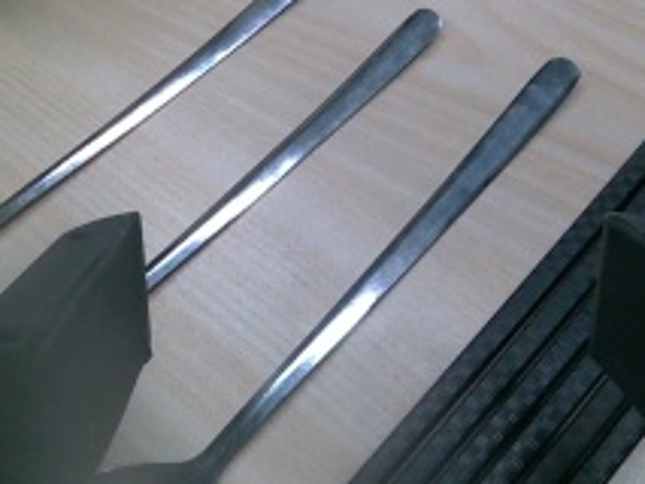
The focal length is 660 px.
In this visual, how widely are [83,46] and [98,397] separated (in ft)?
0.486

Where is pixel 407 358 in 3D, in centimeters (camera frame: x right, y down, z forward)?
(1.8, 2.4, 14.0)

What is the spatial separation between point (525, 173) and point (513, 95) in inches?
0.99

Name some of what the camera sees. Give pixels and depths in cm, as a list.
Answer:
- spoons (107,137): 17.9 cm

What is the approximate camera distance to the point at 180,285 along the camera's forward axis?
0.508 ft

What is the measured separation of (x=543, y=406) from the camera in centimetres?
12.9

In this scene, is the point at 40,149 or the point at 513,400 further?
the point at 40,149

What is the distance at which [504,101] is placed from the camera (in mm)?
171

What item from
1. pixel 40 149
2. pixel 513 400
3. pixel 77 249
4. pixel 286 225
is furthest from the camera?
pixel 40 149

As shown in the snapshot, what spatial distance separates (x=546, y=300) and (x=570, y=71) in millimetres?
68

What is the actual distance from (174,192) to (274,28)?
0.061 metres

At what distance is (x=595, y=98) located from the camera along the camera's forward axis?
6.60 inches

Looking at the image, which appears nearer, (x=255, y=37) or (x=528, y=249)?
(x=528, y=249)

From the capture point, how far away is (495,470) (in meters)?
0.125

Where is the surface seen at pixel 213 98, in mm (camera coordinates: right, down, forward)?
(-31, -40, 183)

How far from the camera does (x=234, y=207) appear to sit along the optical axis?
0.164 m

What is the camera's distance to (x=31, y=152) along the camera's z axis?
0.591ft

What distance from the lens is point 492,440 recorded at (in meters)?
0.127
